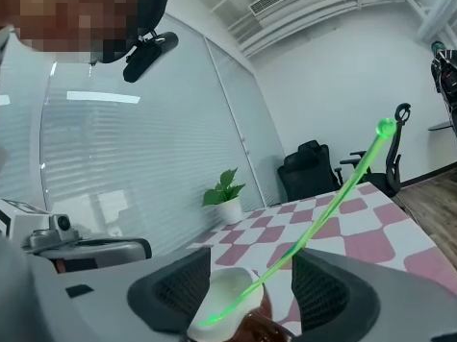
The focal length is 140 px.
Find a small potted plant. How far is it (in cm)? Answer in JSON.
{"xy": [224, 197], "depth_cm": 61.0}
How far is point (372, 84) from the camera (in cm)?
146.6
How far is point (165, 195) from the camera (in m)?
0.510
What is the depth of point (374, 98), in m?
1.501
